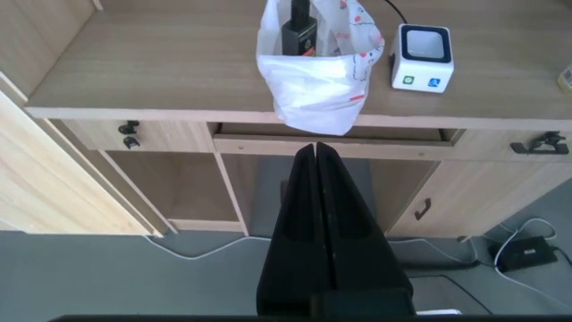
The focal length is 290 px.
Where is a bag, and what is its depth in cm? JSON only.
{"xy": [317, 80], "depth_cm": 44.6}
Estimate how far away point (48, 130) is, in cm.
59.1
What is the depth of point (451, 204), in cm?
82.2
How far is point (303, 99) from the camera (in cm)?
46.0
